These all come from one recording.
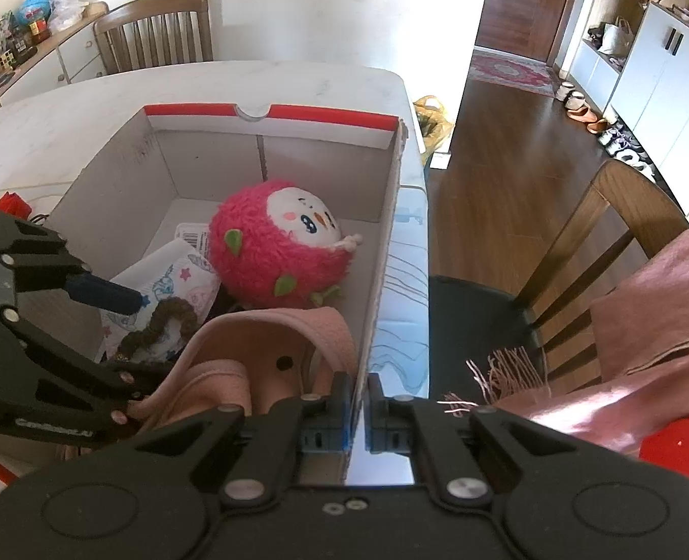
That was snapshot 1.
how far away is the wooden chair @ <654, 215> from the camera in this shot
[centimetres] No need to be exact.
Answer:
35 centimeters
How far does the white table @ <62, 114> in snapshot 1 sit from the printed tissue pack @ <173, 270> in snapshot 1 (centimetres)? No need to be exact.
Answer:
53 centimeters
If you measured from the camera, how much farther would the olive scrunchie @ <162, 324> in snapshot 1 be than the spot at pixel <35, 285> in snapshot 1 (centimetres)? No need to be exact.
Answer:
7 centimeters
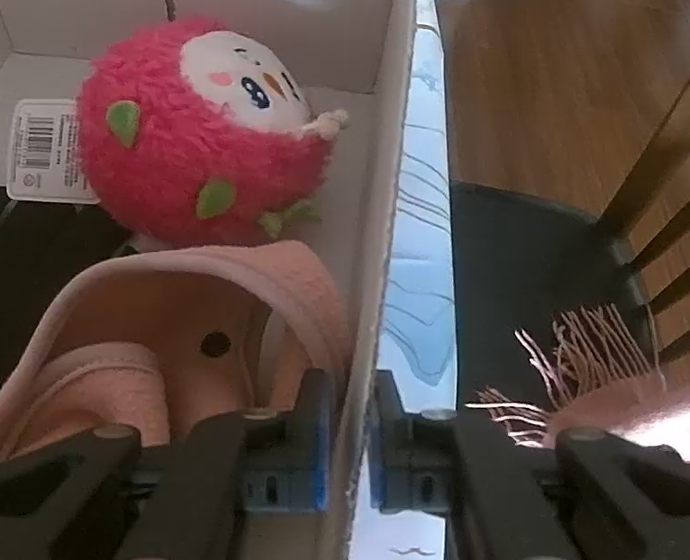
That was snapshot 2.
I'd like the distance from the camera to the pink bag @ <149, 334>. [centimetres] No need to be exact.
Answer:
20 centimeters
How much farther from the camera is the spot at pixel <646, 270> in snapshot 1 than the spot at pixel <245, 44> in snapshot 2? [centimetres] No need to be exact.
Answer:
10 centimeters
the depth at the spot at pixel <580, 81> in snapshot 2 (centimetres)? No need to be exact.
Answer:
141 centimeters
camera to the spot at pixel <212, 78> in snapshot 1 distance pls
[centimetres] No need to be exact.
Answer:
49 centimeters
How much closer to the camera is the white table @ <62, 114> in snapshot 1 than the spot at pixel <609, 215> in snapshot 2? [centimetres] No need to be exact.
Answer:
22 centimeters
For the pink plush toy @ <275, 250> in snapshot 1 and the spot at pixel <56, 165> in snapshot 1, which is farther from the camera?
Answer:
the spot at pixel <56, 165> in snapshot 1
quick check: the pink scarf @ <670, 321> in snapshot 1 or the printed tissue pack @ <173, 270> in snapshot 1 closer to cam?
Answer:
the printed tissue pack
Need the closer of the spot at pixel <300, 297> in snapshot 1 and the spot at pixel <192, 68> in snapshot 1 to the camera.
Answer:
the spot at pixel <300, 297> in snapshot 1
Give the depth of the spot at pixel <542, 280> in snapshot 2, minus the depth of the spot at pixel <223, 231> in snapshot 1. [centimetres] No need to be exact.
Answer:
47 centimeters
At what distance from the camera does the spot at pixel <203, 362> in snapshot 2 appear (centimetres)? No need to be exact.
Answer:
21 centimeters
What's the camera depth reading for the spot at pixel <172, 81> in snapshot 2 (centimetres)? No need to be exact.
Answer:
21 centimeters
